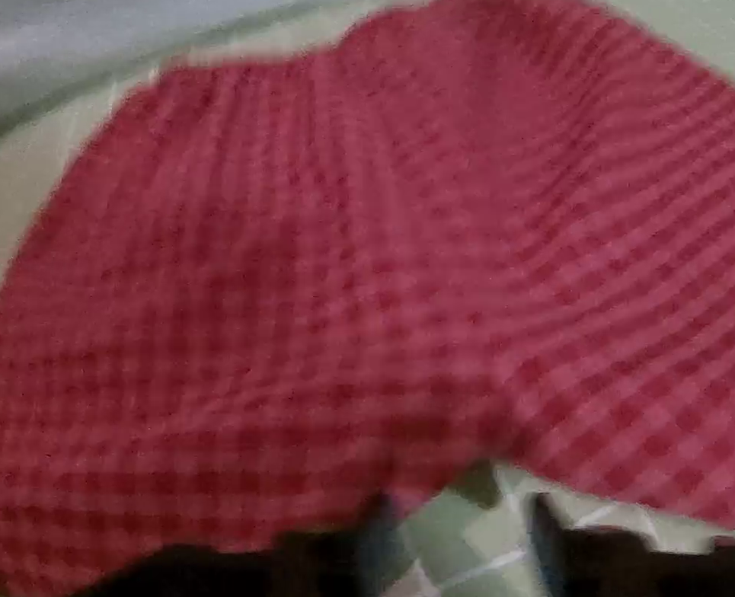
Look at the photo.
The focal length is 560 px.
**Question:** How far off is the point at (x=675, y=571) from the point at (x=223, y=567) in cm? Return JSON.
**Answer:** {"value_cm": 7.1}

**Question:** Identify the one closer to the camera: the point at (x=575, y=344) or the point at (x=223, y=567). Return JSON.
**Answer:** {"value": "point at (x=223, y=567)"}

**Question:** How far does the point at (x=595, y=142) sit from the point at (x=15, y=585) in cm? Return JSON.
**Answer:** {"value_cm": 34.7}

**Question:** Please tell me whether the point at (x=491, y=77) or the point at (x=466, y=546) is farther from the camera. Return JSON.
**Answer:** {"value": "point at (x=491, y=77)"}

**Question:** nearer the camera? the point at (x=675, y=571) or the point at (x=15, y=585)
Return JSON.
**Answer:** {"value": "point at (x=675, y=571)"}

